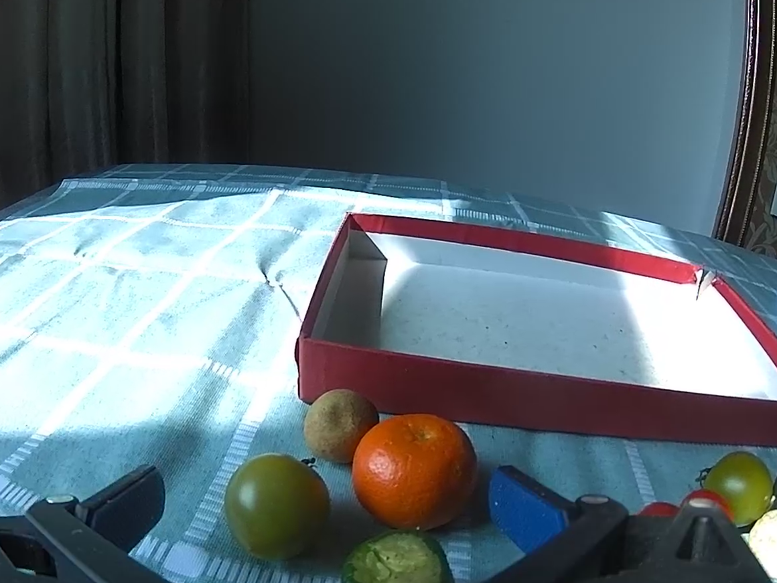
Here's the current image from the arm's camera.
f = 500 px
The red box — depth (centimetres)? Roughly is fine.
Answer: 20 cm
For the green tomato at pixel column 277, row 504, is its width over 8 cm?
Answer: no
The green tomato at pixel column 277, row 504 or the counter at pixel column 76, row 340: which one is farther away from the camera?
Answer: the counter
